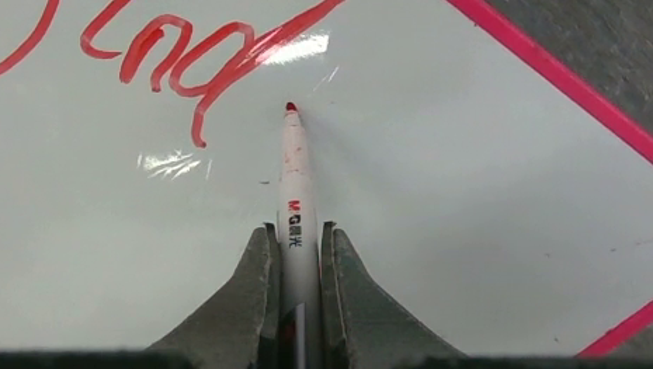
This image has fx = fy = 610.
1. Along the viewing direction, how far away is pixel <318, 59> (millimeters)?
176 mm
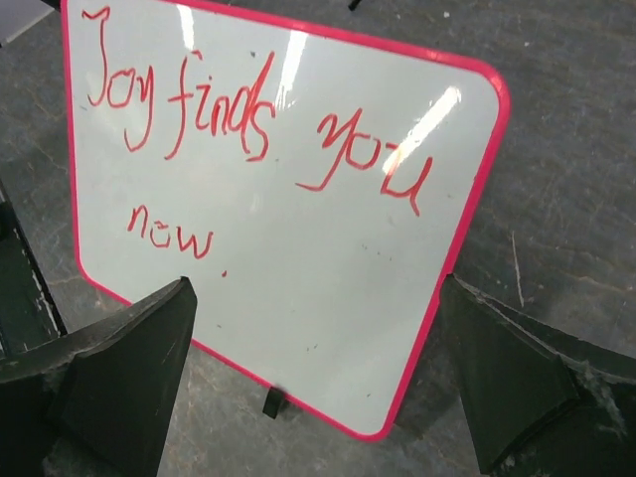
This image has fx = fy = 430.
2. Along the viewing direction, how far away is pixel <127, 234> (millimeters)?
391 mm
